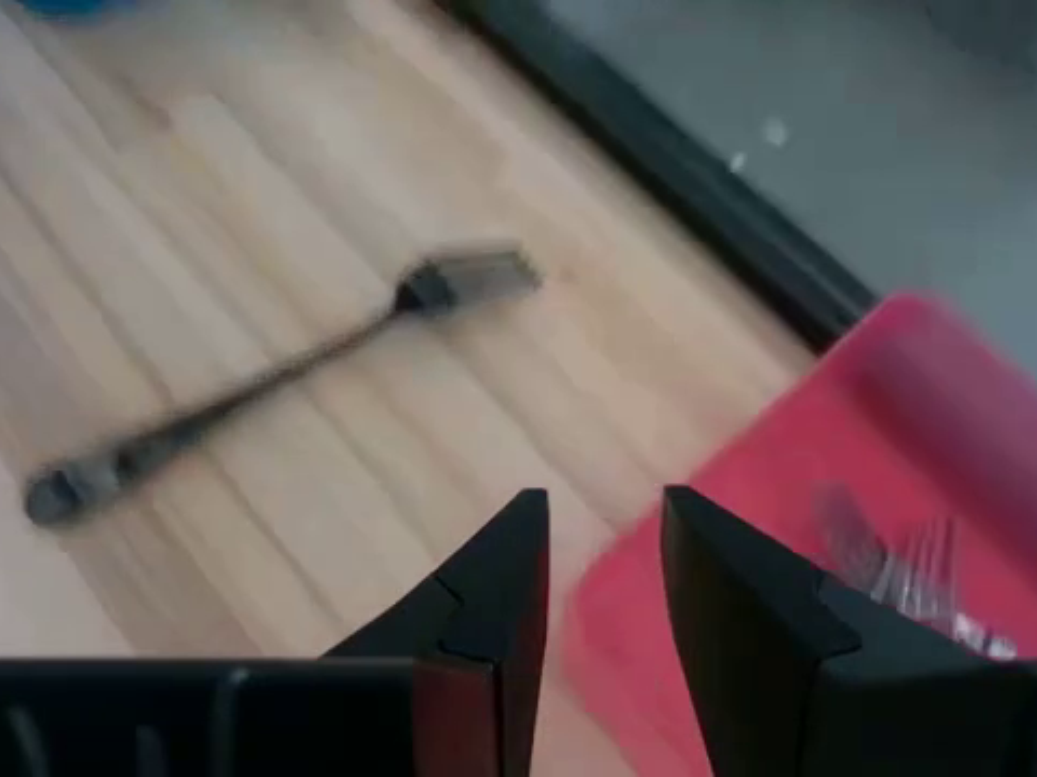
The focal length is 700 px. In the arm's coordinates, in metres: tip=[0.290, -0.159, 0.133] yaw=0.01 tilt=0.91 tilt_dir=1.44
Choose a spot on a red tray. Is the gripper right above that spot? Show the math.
Red tray: pixel (1027, 551)
Where the gripper would land: (498, 665)
Offset right in the picture ≈ 0.208 m
Offset up in the picture ≈ 0.047 m
Picture right, in the arm's axes = (cos(yaw), sin(yaw)) = (cos(0.01), sin(0.01)) = (1.000, 0.010)
Picture up, in the arm's axes = (-sin(yaw), cos(yaw)) = (-0.010, 1.000)
Move = offset right × picture right + offset up × picture up = 0.208 × (1.000, 0.010) + 0.047 × (-0.010, 1.000) = (0.208, 0.049) m
Target = tip + move = (0.290, -0.159) + (0.208, 0.049) = (0.498, -0.110) m
Length of the move = √(0.208² + 0.049²) = 0.214 m
Lined up (within 0.02 m)? 0.214 ≥ 0.02, so no
